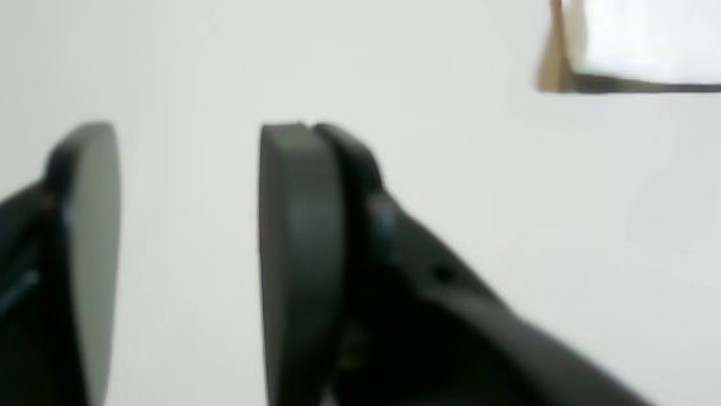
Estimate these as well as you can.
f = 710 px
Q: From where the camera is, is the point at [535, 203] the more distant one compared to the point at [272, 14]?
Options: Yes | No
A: No
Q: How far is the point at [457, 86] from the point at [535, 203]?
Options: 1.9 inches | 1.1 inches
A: 1.9 inches
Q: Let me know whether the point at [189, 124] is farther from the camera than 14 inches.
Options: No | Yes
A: No
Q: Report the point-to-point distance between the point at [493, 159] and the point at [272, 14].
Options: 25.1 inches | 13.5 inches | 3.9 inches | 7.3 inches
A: 3.9 inches
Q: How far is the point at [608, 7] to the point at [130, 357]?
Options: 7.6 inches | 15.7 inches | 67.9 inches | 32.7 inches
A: 7.6 inches
